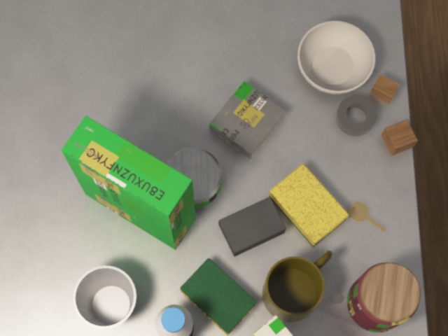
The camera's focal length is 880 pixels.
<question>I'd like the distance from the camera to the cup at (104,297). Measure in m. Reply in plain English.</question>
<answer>The depth is 1.24 m.</answer>
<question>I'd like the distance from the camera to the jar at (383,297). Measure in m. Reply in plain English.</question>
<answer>The depth is 1.13 m.</answer>
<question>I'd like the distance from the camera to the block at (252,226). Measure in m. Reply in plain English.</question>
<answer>The depth is 1.24 m.</answer>
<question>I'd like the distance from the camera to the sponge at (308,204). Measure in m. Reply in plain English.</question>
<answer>The depth is 1.25 m.</answer>
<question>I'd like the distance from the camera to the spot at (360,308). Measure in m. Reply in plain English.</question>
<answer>The depth is 1.15 m.</answer>
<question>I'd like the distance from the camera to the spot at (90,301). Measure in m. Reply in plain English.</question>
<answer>The depth is 1.23 m.</answer>
